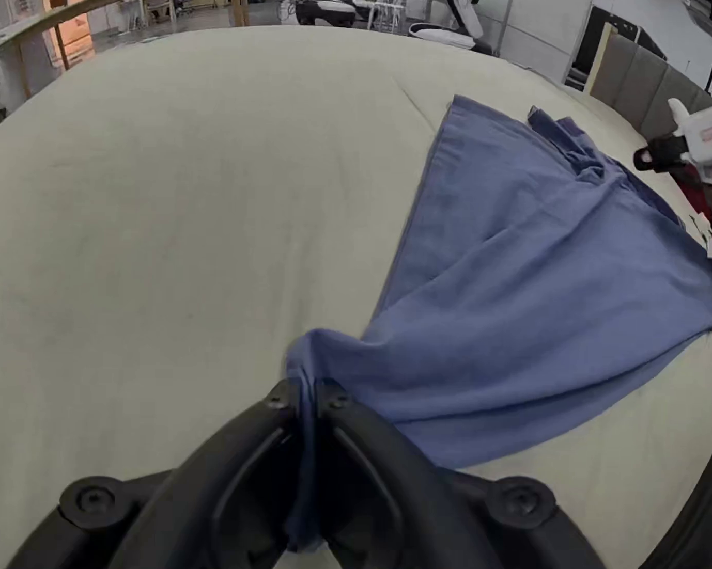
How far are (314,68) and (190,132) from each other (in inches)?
9.61

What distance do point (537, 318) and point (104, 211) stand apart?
0.308 meters

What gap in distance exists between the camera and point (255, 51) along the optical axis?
404 millimetres

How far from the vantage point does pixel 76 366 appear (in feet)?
0.308

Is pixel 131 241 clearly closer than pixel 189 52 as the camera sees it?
Yes

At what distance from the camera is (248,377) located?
114 millimetres

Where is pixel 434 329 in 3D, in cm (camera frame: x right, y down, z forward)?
(4.4, 2.5, 15.9)

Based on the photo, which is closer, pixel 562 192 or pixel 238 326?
pixel 238 326

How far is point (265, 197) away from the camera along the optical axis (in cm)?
17.5

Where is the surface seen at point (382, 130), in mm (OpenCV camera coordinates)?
(29, -143, 251)

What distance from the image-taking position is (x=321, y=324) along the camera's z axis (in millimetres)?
135

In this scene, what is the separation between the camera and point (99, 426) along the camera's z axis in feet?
0.276

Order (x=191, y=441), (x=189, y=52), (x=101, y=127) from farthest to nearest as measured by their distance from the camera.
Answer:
(x=189, y=52), (x=101, y=127), (x=191, y=441)

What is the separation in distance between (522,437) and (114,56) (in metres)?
1.062

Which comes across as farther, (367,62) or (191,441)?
(367,62)

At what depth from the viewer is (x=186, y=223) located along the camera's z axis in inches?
6.05

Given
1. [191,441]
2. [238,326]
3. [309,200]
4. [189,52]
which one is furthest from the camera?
[189,52]

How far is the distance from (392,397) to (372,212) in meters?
0.109

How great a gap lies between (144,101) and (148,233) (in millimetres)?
266

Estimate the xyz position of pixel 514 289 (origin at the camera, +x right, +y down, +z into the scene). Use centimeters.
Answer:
(11.0, 0.6, 18.7)

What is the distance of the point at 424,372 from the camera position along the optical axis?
0.484 feet

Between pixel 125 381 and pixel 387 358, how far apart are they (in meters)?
0.124

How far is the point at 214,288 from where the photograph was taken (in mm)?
134
